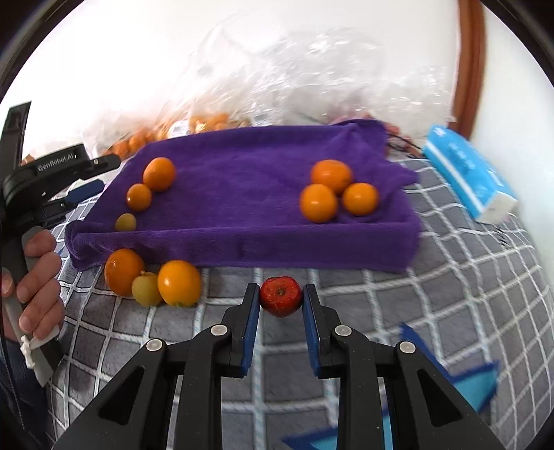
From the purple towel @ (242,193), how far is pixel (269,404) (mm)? 192 millimetres.
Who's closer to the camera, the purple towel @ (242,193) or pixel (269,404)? Pixel (269,404).
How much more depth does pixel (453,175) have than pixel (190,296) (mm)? 76 millimetres.
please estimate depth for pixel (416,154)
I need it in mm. 290 millimetres.
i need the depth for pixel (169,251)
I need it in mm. 149 millimetres.
